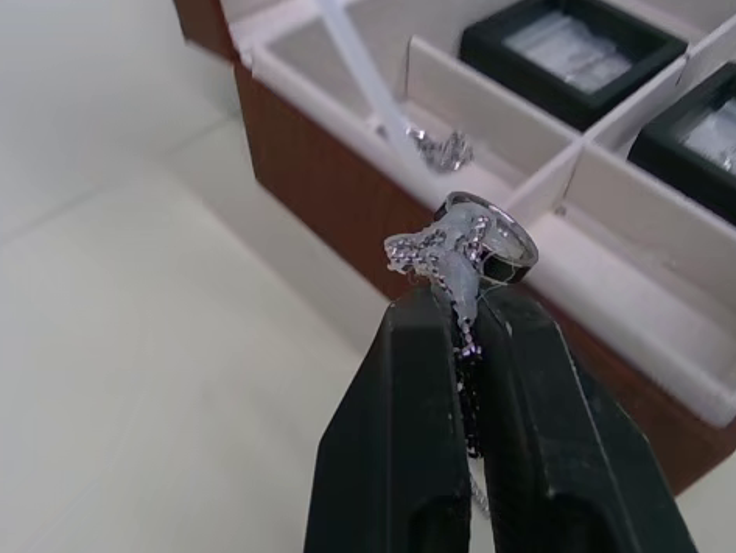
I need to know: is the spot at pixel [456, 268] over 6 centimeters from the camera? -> Yes
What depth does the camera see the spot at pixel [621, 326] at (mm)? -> 125 millimeters
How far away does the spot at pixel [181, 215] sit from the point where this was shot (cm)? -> 22.7 centimeters
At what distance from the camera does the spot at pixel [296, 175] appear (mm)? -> 200 millimeters
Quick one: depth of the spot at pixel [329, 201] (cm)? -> 19.3 centimeters
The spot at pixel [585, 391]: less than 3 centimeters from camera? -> No
